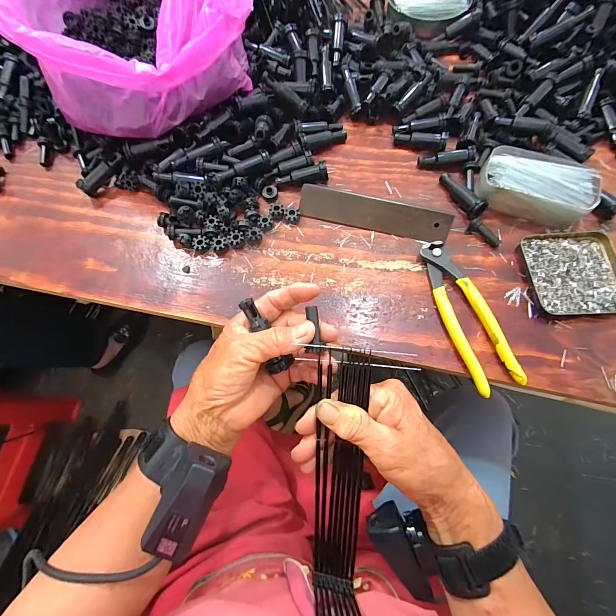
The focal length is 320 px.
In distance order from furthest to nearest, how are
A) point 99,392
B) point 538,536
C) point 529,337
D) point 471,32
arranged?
point 99,392, point 538,536, point 471,32, point 529,337

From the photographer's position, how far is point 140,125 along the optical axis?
371 millimetres

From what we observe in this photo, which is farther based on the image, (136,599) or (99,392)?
(99,392)

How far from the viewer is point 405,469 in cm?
22.0

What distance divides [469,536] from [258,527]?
0.27m

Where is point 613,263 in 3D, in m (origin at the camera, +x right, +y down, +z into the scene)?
(0.331, -0.048, 0.343)

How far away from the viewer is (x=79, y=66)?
32.2 cm

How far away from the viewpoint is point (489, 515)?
0.745 feet

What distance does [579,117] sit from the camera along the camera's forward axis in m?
0.40

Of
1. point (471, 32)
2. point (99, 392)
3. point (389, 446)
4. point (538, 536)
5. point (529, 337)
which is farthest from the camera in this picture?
point (99, 392)

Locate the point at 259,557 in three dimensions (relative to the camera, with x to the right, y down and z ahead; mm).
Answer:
(-51, 264, 335)

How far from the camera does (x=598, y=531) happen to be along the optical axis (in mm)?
867

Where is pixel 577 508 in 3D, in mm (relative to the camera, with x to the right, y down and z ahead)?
(754, 559, 882)

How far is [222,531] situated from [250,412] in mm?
222

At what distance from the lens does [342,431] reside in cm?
23.6

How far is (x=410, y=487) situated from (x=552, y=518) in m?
0.99

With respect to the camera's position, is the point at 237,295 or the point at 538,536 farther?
the point at 538,536

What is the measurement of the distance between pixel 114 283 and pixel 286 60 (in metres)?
0.38

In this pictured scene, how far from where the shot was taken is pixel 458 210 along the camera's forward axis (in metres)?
0.38

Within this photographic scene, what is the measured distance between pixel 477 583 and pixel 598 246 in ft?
1.17

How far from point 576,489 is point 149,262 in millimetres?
1236

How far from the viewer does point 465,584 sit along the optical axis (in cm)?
22.4
